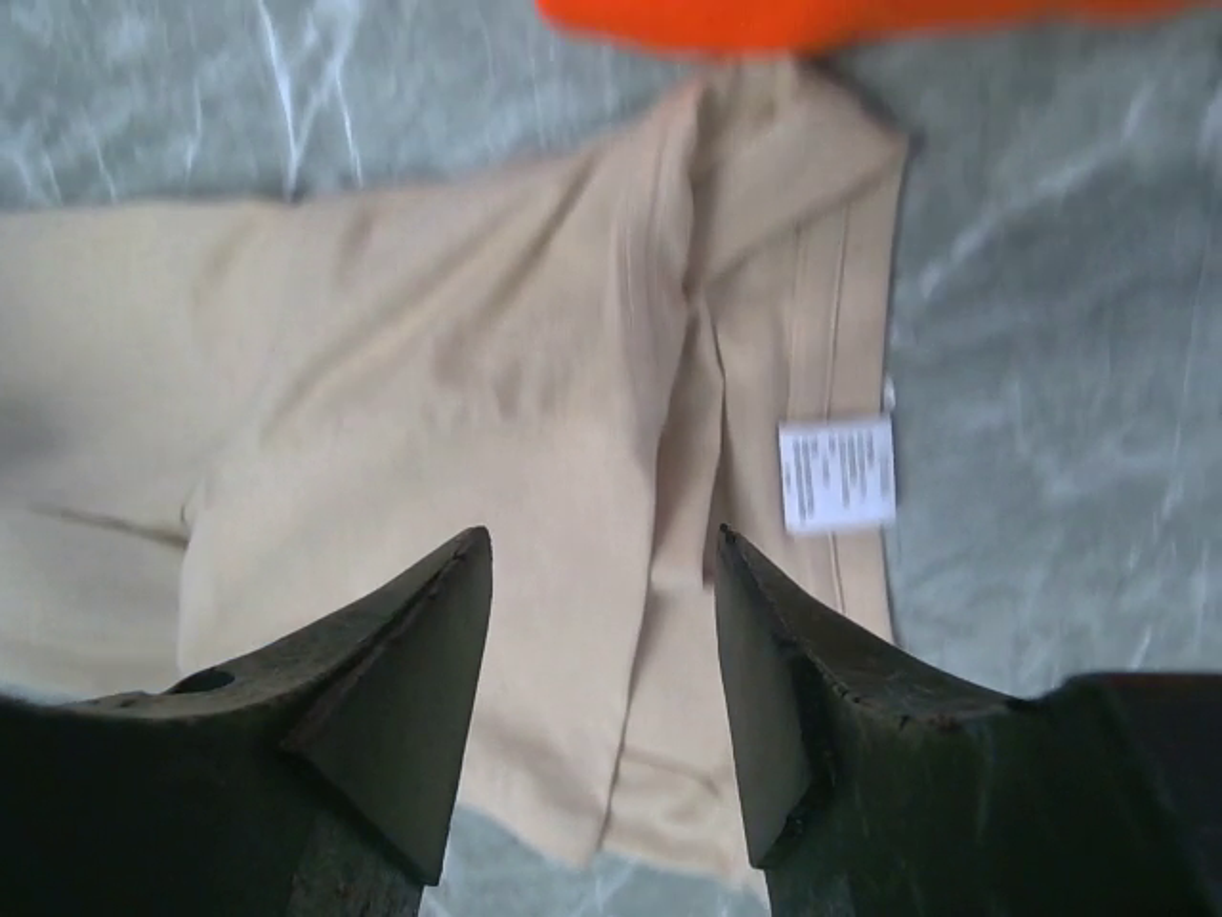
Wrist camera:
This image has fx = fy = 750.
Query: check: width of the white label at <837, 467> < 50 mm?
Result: Yes
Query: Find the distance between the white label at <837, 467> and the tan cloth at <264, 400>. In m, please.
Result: 0.193 m
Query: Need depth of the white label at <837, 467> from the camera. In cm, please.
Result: 21.3 cm
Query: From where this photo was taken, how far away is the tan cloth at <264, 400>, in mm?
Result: 261 mm
